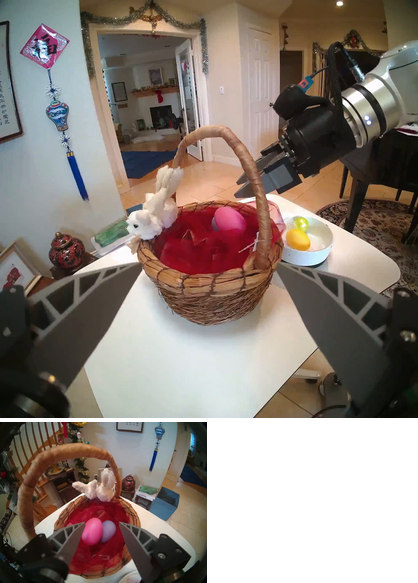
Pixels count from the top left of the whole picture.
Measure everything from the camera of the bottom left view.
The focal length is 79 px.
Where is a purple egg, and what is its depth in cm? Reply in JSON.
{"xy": [108, 531], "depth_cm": 16.4}
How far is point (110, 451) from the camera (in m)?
1.199
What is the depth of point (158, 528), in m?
0.292
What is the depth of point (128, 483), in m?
1.206
